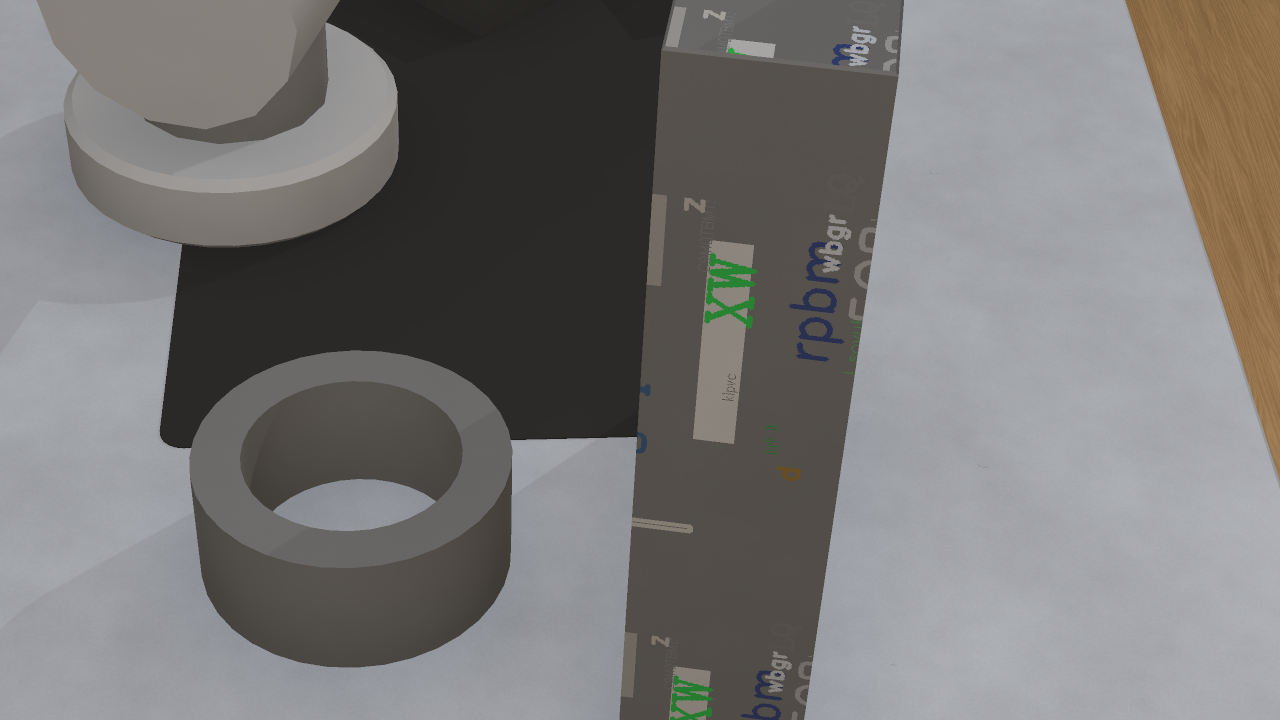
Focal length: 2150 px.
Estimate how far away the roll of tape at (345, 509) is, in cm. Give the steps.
Actual size: about 10.6 cm
Edge pixels: (194, 509), (511, 509)
Size in pixels = 511 - 194 = 317 px
Distance from the camera = focal length * actual size / size in pixels = 2150 * 10.6 / 317 = 71.9 cm
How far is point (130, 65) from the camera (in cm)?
86.0
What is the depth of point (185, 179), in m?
0.879
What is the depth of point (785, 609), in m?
0.629
